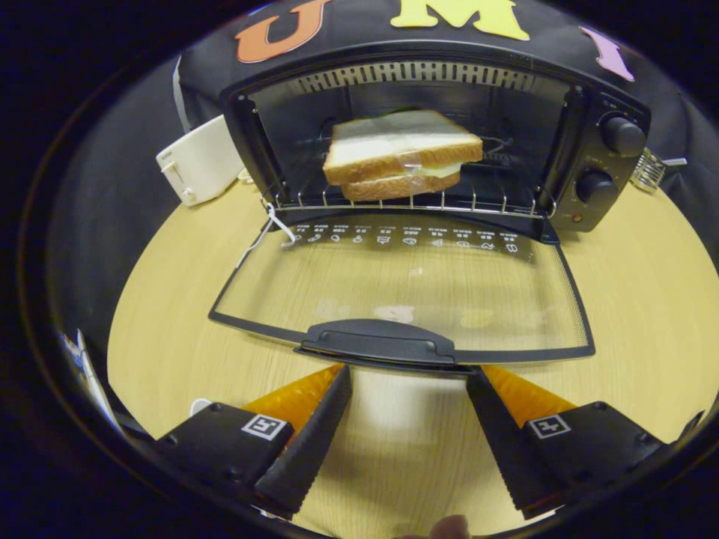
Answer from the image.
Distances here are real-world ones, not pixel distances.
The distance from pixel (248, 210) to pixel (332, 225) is 152mm.
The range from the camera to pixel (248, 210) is 303mm.
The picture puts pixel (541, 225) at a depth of 166mm.
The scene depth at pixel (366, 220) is 235mm.
